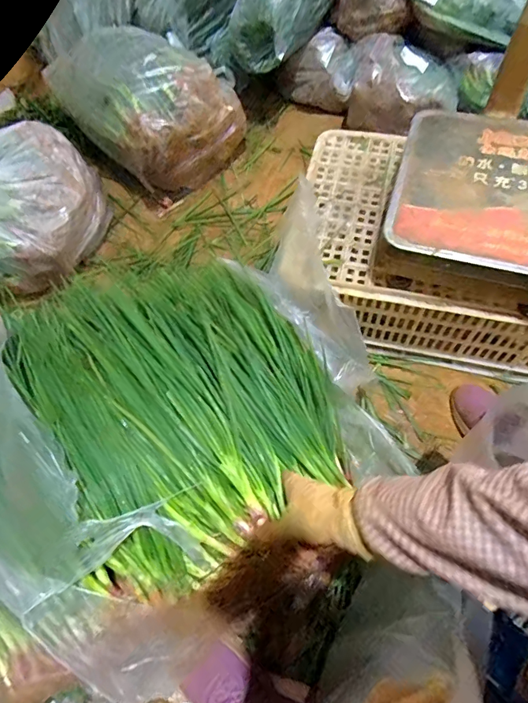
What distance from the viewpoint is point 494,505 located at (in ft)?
0.983

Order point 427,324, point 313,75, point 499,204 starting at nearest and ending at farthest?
1. point 499,204
2. point 427,324
3. point 313,75

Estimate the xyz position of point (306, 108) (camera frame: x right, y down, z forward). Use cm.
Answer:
(11.4, -65.1, 115.1)

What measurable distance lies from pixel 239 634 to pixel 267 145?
1074 millimetres

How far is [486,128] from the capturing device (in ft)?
2.390

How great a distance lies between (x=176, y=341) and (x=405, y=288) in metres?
0.370

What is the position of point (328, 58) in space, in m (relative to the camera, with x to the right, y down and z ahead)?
(0.165, -0.750, 1.101)

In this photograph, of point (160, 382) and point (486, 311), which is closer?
point (160, 382)

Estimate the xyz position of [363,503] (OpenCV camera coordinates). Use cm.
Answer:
(8.6, 13.2, 37.3)

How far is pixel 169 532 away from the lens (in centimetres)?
46.1

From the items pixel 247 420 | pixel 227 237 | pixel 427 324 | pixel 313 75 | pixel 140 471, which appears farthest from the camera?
pixel 313 75

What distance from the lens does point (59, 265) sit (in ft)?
2.845

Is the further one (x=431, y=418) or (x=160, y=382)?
(x=431, y=418)

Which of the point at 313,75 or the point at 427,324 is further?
the point at 313,75

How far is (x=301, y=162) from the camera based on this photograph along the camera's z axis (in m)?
1.088

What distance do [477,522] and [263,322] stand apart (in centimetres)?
41.7

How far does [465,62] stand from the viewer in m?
1.002

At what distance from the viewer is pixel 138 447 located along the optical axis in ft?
1.590

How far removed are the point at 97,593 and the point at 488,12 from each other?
124.7cm

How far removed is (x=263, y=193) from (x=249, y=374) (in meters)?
0.625

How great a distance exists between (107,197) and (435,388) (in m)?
0.852

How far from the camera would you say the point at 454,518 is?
317mm

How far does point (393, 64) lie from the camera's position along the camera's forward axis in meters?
0.970
